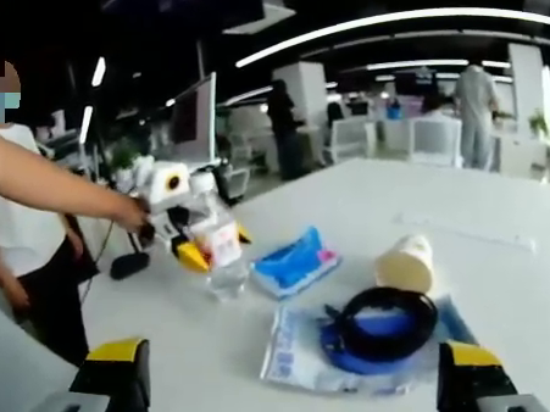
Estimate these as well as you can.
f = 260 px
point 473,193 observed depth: 550 mm
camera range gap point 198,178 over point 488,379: 244 mm
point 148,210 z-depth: 356 mm
